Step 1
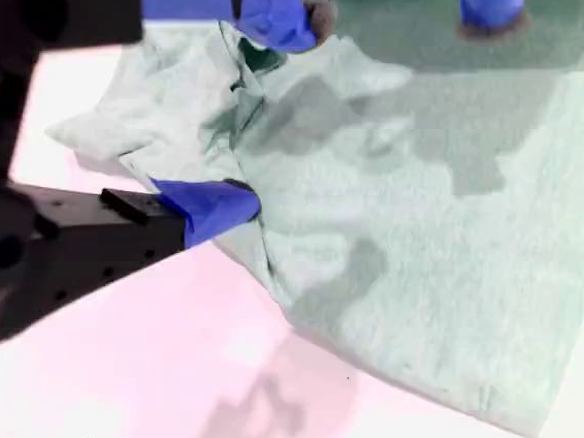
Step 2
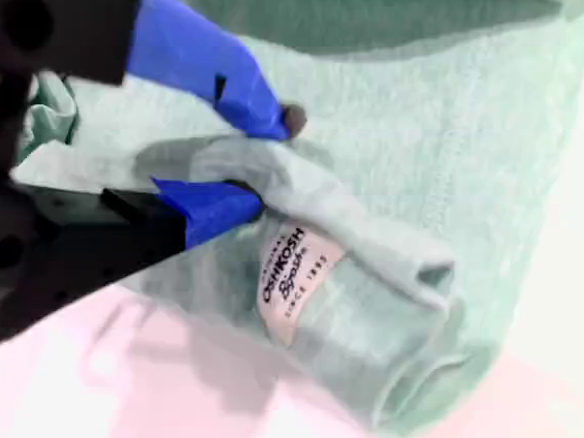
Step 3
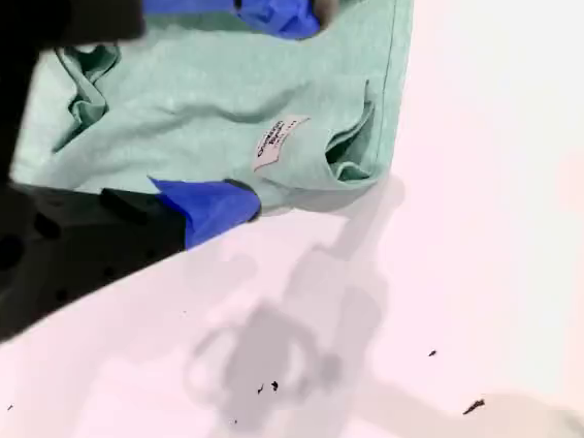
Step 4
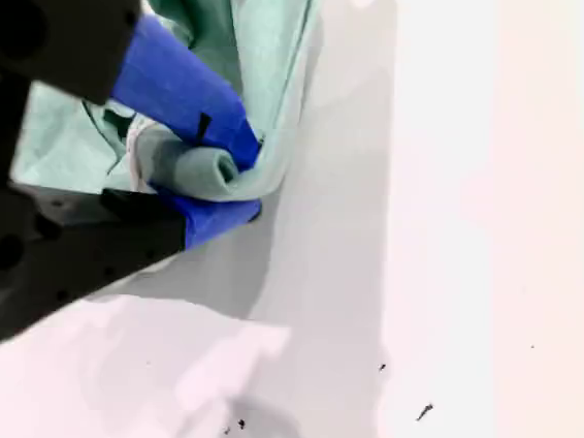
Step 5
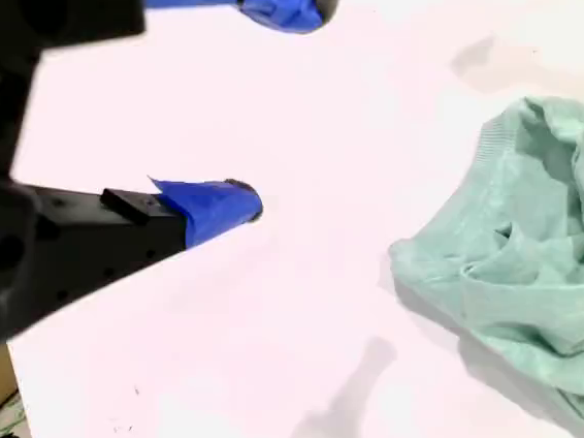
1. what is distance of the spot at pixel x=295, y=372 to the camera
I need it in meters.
0.238 meters
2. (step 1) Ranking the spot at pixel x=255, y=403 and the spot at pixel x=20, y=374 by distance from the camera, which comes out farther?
The spot at pixel x=20, y=374
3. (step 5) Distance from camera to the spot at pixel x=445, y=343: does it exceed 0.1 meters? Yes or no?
Yes
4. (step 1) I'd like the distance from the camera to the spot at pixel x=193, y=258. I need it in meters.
0.227 meters
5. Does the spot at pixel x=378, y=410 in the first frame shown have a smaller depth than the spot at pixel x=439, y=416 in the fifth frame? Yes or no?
Yes
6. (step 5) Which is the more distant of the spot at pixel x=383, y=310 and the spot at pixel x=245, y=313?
The spot at pixel x=245, y=313
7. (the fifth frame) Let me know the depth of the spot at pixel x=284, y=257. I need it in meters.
0.266 meters
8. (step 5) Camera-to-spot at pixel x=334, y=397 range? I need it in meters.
0.221 meters
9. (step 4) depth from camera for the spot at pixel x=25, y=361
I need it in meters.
0.275 meters
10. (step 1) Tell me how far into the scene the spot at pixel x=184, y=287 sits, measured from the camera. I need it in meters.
0.225 meters
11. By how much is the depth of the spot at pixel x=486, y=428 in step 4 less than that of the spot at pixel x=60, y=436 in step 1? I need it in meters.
0.092 meters
